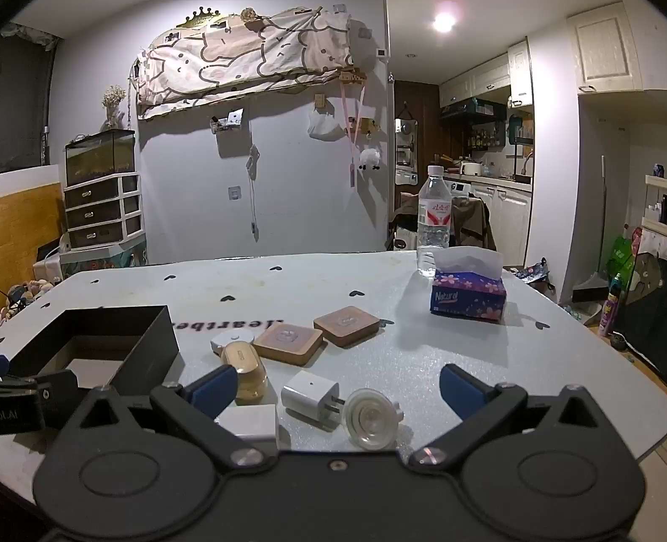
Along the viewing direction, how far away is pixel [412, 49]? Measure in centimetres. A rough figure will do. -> 212 cm
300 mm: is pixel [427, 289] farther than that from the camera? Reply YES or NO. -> YES
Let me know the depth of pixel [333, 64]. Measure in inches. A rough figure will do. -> 43 in
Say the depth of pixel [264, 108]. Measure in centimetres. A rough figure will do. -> 118 cm
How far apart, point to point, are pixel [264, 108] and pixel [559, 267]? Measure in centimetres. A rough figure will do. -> 176 cm
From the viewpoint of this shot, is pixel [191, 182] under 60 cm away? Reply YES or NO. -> NO
